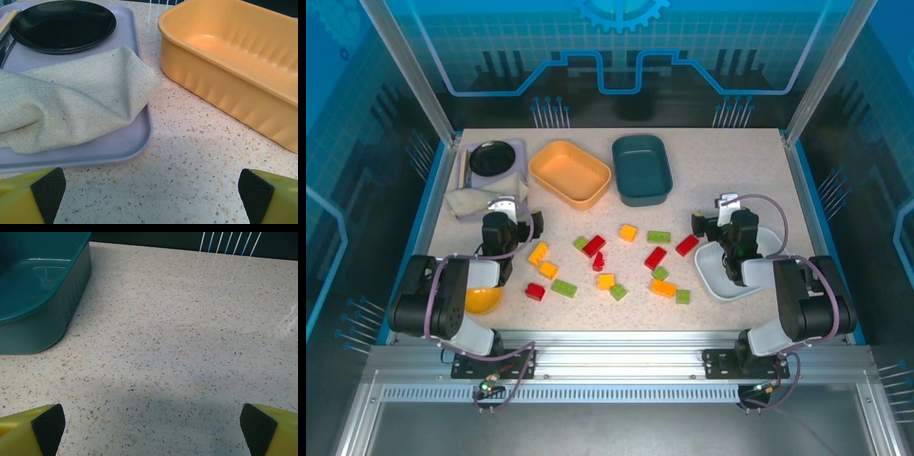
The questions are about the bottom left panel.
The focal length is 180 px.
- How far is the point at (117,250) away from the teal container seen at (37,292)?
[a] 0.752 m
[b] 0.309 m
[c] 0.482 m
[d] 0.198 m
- [d] 0.198 m
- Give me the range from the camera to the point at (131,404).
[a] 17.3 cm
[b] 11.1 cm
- [a] 17.3 cm
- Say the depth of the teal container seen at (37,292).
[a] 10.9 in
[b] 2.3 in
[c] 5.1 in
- [a] 10.9 in
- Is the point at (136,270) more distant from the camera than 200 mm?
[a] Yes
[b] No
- [a] Yes
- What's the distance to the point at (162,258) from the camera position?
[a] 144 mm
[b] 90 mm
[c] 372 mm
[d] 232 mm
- [c] 372 mm
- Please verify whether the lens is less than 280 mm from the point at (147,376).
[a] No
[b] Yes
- [b] Yes
